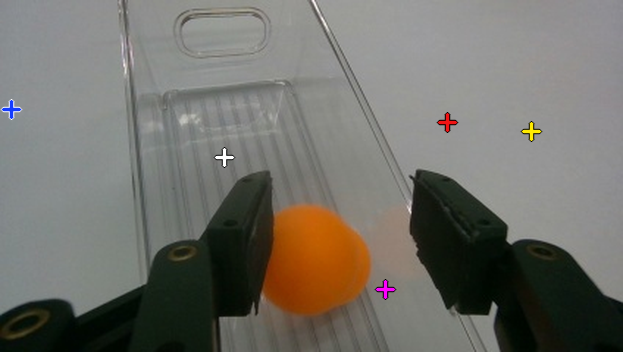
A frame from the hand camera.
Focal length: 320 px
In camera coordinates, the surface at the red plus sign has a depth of 252 millimeters.
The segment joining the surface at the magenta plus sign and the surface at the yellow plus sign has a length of 194 millimeters.
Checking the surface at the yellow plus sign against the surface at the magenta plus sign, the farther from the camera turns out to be the surface at the yellow plus sign.
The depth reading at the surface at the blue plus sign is 193 millimeters.
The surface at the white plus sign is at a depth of 202 millimeters.
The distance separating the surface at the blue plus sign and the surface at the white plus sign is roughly 131 millimeters.
